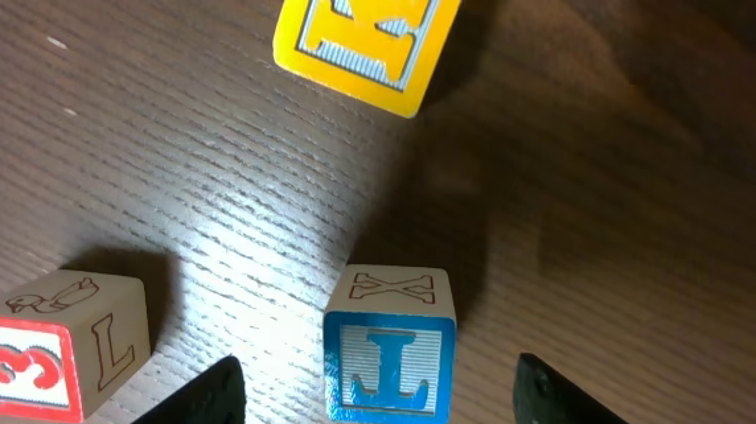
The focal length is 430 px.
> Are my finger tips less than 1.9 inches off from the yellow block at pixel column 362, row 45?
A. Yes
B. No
B.
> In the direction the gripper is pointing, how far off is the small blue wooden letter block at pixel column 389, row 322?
0.6 centimetres.
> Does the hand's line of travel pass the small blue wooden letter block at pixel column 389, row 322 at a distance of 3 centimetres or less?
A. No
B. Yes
B.
